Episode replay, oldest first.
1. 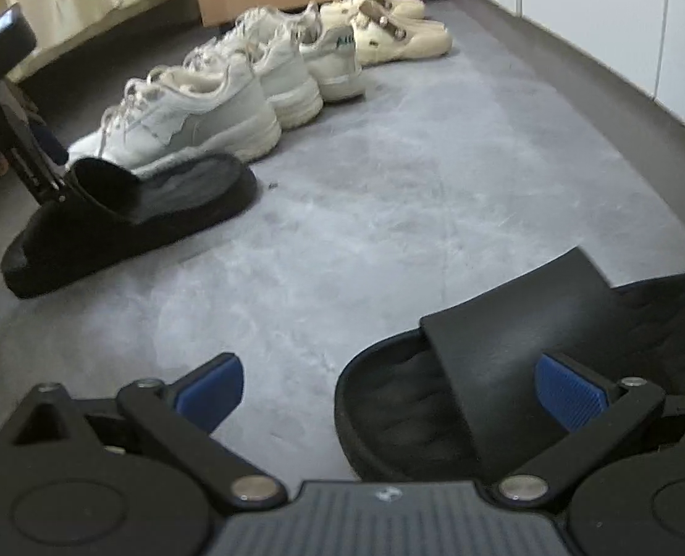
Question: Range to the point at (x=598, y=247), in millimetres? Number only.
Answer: 322

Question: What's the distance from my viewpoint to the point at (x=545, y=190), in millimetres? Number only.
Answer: 385

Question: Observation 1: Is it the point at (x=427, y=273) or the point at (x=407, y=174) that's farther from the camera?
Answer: point at (x=407, y=174)

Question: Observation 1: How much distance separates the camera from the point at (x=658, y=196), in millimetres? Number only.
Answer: 354

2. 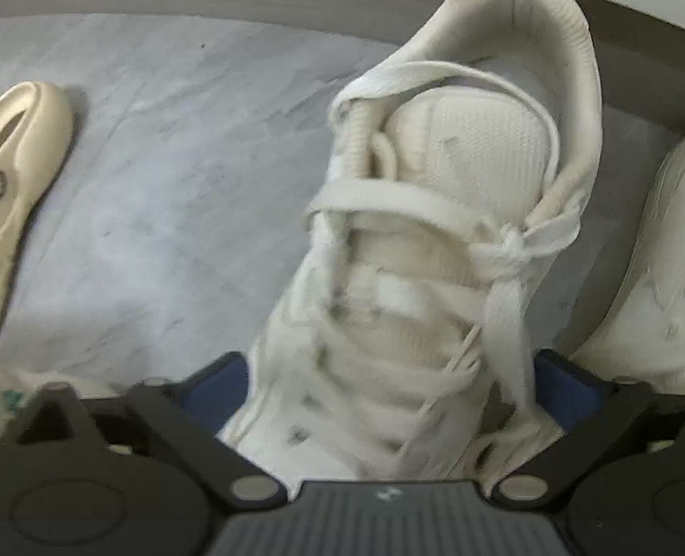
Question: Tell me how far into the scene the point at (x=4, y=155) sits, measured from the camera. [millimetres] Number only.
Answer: 257

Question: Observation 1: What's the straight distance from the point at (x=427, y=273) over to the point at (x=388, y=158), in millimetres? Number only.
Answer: 182

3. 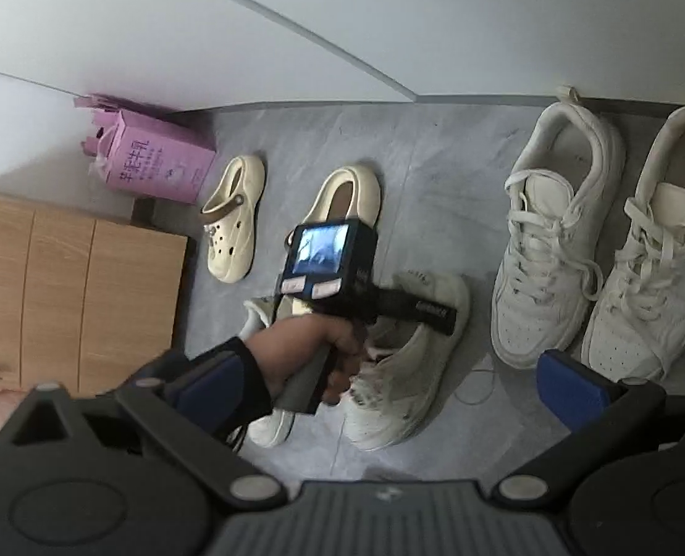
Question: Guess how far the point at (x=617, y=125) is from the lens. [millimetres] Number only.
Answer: 406

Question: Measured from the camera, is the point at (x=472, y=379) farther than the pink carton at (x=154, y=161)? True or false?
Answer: False

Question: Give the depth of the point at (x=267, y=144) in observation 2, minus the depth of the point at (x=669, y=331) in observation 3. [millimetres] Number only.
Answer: -66

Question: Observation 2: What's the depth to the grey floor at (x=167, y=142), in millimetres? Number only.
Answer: 292

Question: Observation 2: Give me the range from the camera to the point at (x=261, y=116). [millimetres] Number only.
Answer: 283

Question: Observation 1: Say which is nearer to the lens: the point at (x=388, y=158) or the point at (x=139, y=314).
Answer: point at (x=139, y=314)

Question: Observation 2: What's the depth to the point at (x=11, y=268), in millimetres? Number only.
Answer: 282

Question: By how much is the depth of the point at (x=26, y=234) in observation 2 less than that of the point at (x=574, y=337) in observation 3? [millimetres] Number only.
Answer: 149

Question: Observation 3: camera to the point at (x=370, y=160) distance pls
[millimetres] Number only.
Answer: 681

